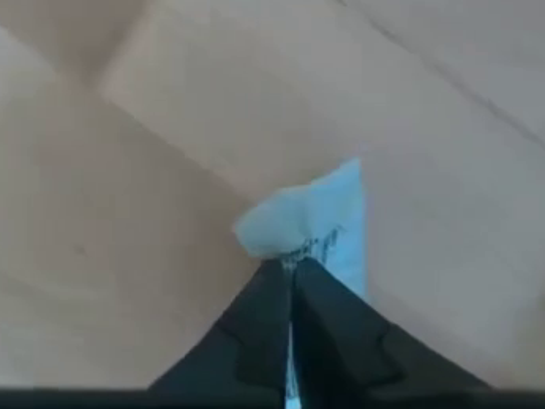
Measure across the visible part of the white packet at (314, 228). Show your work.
Physical span ≈ 2.9 cm
Opposite edges: (234, 228), (365, 228)
Span in the image = 365 - 234 = 131 px
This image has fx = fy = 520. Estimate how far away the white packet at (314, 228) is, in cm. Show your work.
Depth = focal length * physical span / span in the image = 520 * 2.9 / 131 = 11.5 cm
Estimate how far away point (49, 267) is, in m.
0.116
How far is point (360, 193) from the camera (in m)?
0.112
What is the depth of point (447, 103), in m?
0.108
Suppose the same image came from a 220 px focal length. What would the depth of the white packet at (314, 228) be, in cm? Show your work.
Depth = focal length * physical span / span in the image = 220 * 2.9 / 131 = 4.9 cm
